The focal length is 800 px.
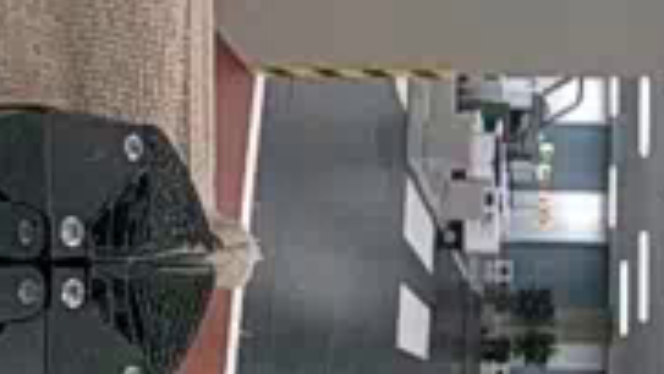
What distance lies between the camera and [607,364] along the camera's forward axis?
11712 mm

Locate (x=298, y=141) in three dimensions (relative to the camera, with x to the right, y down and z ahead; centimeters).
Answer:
(-13.7, -21.2, 392.2)

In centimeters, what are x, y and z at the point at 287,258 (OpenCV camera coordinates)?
(-19.0, 34.1, 382.4)

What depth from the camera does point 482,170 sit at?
8524 millimetres

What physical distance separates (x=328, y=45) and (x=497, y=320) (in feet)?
32.78

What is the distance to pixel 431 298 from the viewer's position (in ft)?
27.65

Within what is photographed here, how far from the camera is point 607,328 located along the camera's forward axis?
38.331 ft

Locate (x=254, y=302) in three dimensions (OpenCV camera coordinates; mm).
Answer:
(-306, 486, 3398)

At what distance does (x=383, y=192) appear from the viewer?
5889mm

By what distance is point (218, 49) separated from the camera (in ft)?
9.77

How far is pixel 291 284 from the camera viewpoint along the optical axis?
3.87 m

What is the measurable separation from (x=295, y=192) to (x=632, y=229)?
8.32 m

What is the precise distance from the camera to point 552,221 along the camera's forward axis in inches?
479.06

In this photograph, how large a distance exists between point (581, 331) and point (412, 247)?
568.3 cm

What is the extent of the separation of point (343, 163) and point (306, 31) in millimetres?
2002

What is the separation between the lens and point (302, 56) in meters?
3.00
